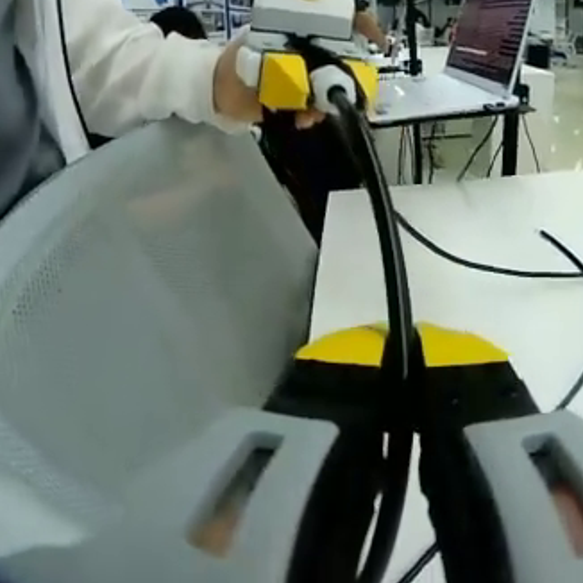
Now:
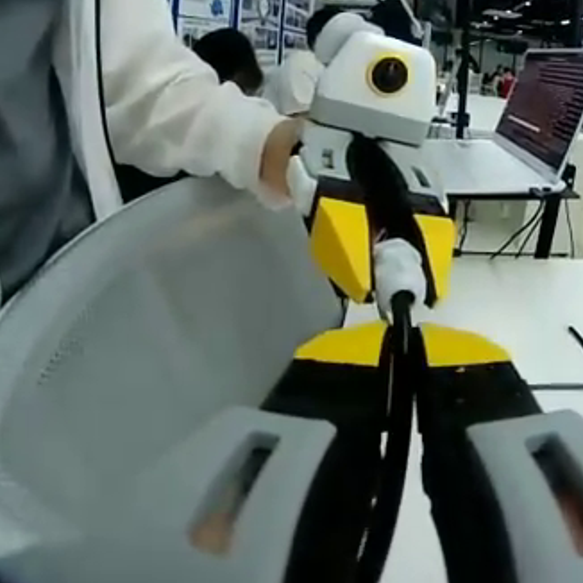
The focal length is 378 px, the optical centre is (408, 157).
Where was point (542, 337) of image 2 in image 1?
[515, 242]
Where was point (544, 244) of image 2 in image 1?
[509, 165]
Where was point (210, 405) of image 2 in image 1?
[193, 337]
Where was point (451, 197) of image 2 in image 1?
[408, 122]
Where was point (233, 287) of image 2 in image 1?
[203, 219]
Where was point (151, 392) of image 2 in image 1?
[132, 325]
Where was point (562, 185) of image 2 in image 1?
[515, 100]
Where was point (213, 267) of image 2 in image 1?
[182, 201]
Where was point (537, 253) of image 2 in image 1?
[503, 174]
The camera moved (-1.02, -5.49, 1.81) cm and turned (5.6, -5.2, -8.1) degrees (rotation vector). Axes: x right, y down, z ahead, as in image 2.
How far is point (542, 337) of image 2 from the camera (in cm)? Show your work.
Same point in image 1: (515, 242)
Lens distortion: too large to triangulate
Depth ≈ 44.2 cm
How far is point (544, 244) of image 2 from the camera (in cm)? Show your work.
Same point in image 1: (509, 165)
Lens distortion: too large to triangulate
Depth ≈ 77.0 cm
